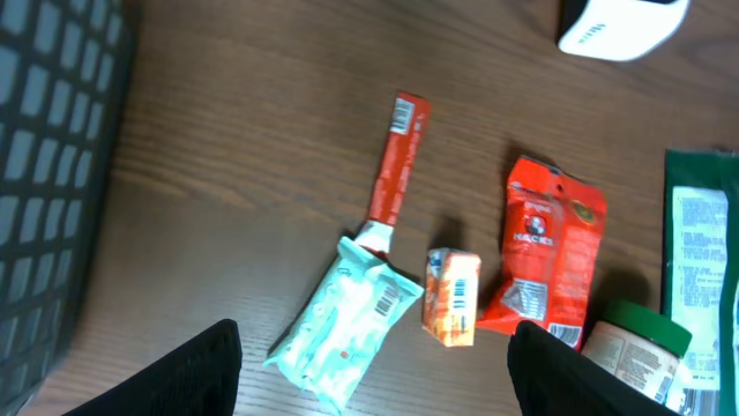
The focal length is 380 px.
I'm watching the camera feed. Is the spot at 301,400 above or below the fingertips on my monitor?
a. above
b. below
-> b
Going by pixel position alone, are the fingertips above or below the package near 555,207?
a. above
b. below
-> b
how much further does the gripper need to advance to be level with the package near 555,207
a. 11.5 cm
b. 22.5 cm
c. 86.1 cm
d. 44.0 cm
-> b
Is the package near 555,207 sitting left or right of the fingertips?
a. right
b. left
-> a
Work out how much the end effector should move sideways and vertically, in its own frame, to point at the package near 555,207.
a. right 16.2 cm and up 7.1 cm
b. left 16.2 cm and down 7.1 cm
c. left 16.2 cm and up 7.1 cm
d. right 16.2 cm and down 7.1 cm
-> d
